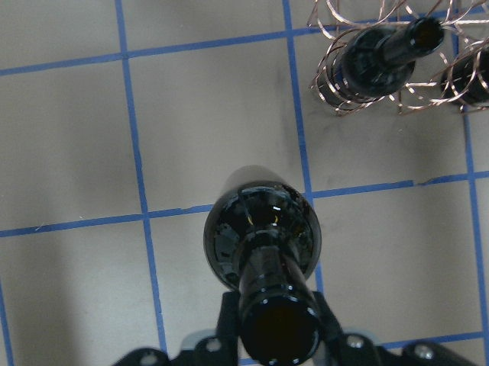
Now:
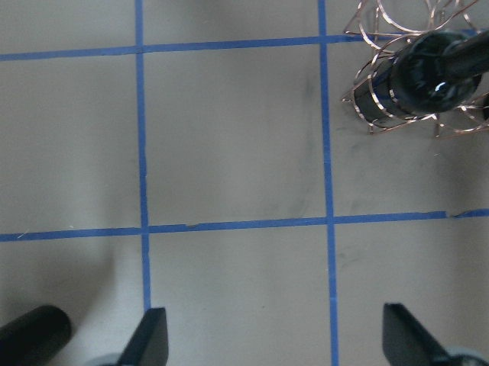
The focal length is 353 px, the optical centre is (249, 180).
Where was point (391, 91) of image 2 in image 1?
[344, 79]
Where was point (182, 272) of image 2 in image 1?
[181, 250]
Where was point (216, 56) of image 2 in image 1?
[195, 55]
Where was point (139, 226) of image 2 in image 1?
[140, 212]
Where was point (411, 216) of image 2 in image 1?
[381, 186]
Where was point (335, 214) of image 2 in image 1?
[312, 190]
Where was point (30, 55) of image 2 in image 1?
[30, 68]
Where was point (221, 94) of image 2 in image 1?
[203, 90]
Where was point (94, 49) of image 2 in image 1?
[85, 58]
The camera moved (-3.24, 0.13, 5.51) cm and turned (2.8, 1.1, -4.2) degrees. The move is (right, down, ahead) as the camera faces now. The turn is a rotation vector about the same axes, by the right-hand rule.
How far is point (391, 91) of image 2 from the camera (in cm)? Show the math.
Same point in image 1: (344, 79)
Lens distortion: small
Corrected for the turn = (344, 79) rotated by (-2.8, -1.1, 4.2) degrees = (342, 105)
Shift in x = 342 - 391 = -49 px
Pixels from centre = 342 - 249 = 93 px
Depth = (focal length × move right - pixels from centre × move ahead) / shift = (353 × (-3.24) - 93 × 5.51) / (-49) = (-1143.72 - 512.43) / (-49) = -1656.15 / (-49) = 33.8 cm
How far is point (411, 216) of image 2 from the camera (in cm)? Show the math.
Same point in image 1: (381, 186)
Lens distortion: small
Corrected for the turn = (381, 186) rotated by (-2.8, -1.1, 4.2) degrees = (372, 213)
Shift in x = 372 - 411 = -39 px
Pixels from centre = 372 - 249 = 123 px
Depth = (focal length × move right - pixels from centre × move ahead) / shift = (353 × (-3.24) - 123 × 5.51) / (-39) = (-1143.72 - 677.73) / (-39) = -1821.45 / (-39) = 46.7 cm
